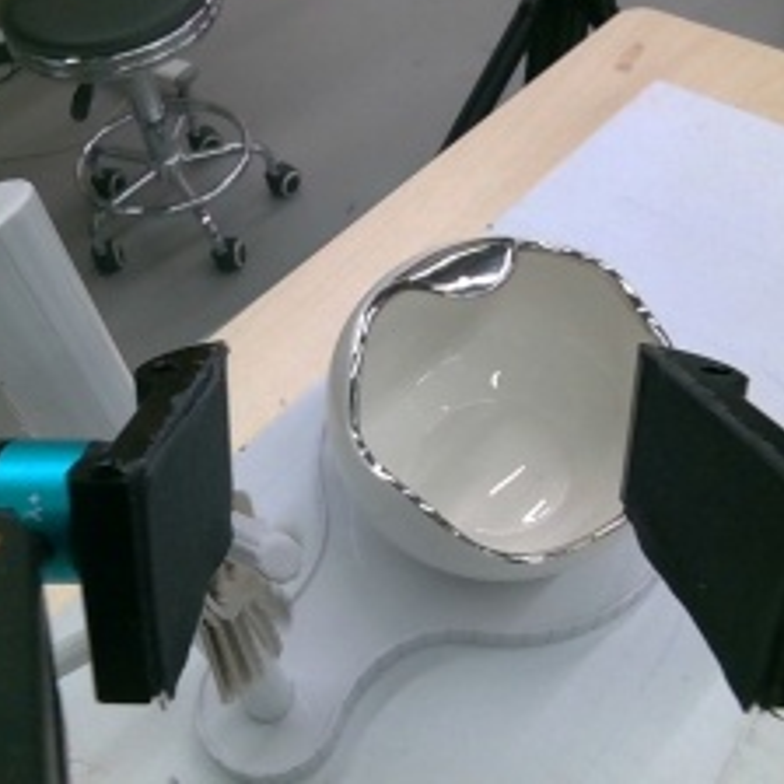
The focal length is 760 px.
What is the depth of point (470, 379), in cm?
34.6
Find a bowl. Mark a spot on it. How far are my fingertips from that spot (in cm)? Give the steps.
Where the fingertips would meet: at (422, 414), depth ≈ 11.4 cm
Bowl: at (491, 425), depth ≈ 34.5 cm
Forward = object depth - fingertip depth = 34.5 - 11.4 = 23.1 cm
Right of the fingertips ≈ 5.1 cm
Down from the fingertips ≈ 2.0 cm
Total distance = sqrt(forward^2 + right^2 + down^2) = sqrt(23.1^2 + 5.1^2 + 2.0^2) = 23.7 cm
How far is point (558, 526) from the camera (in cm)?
31.1
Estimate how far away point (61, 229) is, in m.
1.462
